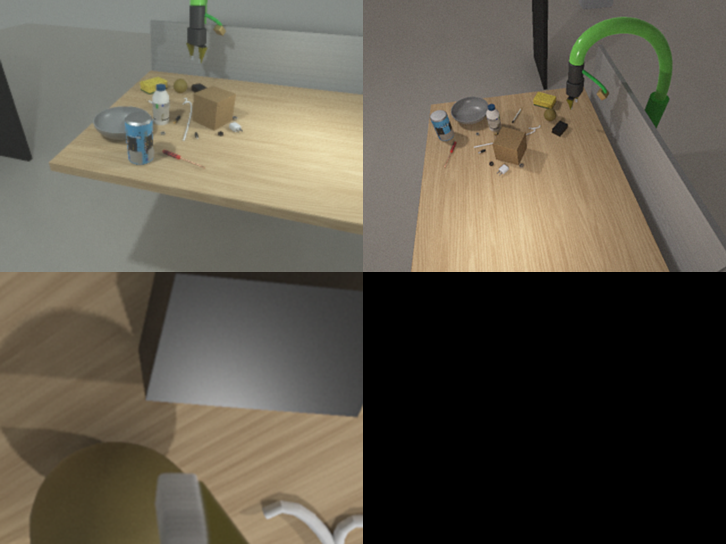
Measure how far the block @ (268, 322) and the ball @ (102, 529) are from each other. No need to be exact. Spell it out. Seventy-five millimetres.
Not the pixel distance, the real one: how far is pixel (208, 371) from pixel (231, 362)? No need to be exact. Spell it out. Seven millimetres.
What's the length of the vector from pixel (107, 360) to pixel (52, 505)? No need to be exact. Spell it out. Forty-eight millimetres.
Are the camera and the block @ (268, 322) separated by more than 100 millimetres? Yes.
